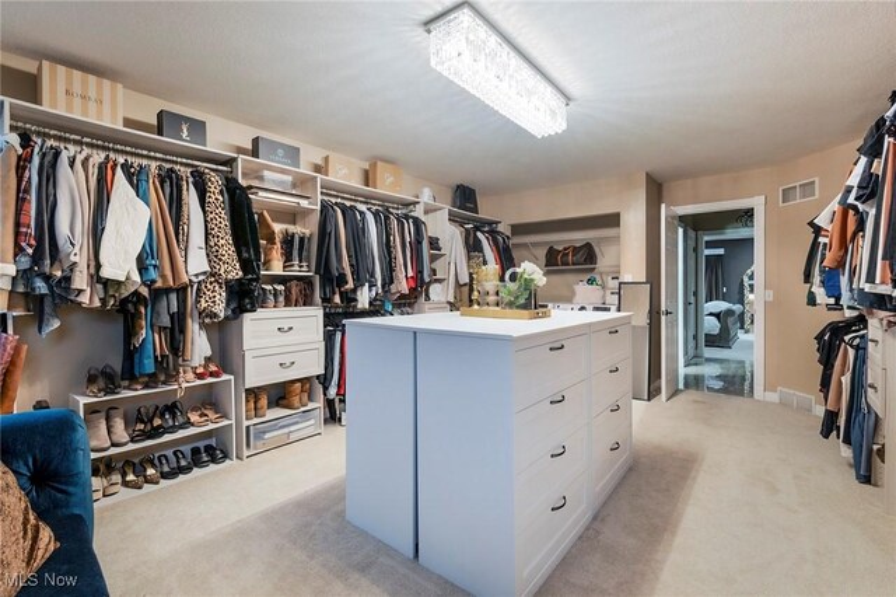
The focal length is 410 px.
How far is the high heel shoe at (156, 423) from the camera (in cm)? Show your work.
Opposite edges: (156, 405), (156, 438)
True size across the line of sight ~ 20.2 cm
Apparent size = 438 - 405 = 33 px
Distance from the camera = focal length * true size / apparent size = 410 * 20.2 / 33 = 251.0 cm
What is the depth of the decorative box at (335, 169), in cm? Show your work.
Opposite edges: (322, 169), (352, 169)
True size across the line of sight ~ 25.4 cm
Apparent size = 352 - 322 = 30 px
Distance from the camera = focal length * true size / apparent size = 410 * 25.4 / 30 = 347.1 cm
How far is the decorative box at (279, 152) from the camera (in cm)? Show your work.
Opposite edges: (251, 145), (300, 158)
True size across the line of sight ~ 36.5 cm
Apparent size = sqrt((300 - 251)**2 + (158 - 145)**2) = 51 px
Distance from the camera = focal length * true size / apparent size = 410 * 36.5 / 51 = 293.4 cm
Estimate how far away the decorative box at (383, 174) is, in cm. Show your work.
Opposite edges: (366, 176), (403, 176)
True size across the line of sight ~ 33.6 cm
Apparent size = 403 - 366 = 37 px
Distance from the camera = focal length * true size / apparent size = 410 * 33.6 / 37 = 372.3 cm
